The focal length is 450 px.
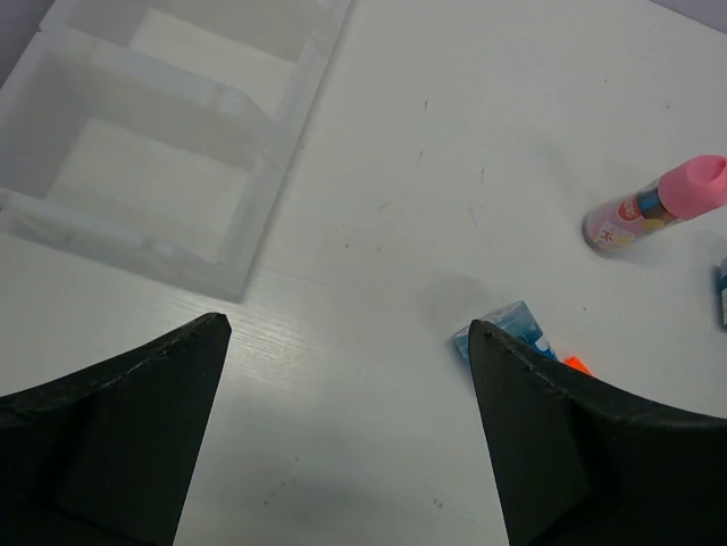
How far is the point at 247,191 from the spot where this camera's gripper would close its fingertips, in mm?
225

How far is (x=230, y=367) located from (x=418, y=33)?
14.84 inches

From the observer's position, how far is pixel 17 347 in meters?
0.318

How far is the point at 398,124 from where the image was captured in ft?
1.402

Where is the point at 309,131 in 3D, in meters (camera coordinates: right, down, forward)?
(-0.049, -0.132, 0.405)

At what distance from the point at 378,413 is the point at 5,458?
0.317m

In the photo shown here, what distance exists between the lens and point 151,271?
34.9cm

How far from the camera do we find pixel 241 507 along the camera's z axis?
0.324 metres

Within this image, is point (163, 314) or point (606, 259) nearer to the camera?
point (163, 314)

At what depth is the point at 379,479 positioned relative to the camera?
0.348 m

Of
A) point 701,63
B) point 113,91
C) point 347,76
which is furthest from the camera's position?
point 701,63

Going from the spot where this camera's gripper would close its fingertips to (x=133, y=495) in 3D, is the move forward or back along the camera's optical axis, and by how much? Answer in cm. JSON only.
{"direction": "back", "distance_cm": 5.6}

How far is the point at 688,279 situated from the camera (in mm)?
456

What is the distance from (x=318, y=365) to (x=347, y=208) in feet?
0.454

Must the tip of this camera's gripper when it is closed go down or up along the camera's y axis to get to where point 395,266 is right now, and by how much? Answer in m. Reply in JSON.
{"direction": "up", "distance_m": 0.026}

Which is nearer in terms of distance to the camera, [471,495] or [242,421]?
[242,421]

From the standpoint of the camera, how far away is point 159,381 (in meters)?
0.104

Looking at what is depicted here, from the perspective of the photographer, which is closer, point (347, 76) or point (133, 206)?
point (133, 206)

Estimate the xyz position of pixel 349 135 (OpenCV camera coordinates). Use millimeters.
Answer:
(-13, -131, 413)

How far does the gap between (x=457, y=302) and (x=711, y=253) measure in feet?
0.987

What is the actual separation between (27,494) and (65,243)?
33.4cm

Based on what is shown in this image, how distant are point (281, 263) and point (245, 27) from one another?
217mm

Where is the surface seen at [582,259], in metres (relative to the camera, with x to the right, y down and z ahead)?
(0.214, -0.017, 0.434)

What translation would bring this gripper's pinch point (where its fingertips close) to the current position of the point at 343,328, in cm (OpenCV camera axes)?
(-1.1, 2.6, 22.1)

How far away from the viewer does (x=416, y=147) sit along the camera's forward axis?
42.5 cm

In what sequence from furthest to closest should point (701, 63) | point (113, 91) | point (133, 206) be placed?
point (701, 63) > point (133, 206) > point (113, 91)

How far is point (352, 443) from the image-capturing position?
35.0 cm
